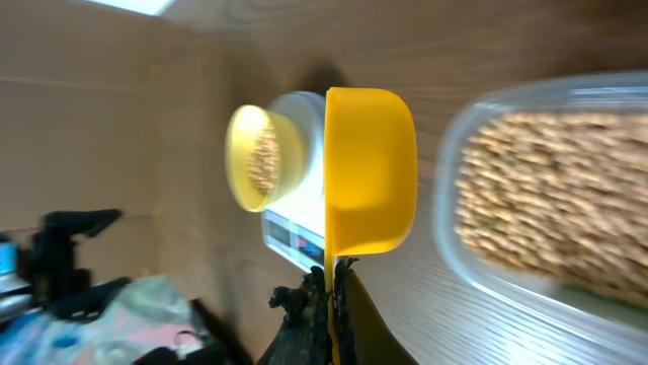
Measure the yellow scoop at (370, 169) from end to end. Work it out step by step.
Actual size ≈ 5.4 cm
Edge pixels: (370, 89), (370, 252)
Apparent size = 252 - 89 = 163 px
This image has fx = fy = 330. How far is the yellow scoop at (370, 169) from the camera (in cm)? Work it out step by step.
Distance = focal length · actual size / apparent size = 330 · 5.4 / 163 = 10.9 cm
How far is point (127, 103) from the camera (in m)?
0.953
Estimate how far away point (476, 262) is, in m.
0.197
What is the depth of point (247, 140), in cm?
41.2
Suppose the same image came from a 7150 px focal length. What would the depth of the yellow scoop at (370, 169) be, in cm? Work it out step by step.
Distance = focal length · actual size / apparent size = 7150 · 5.4 / 163 = 236.9 cm
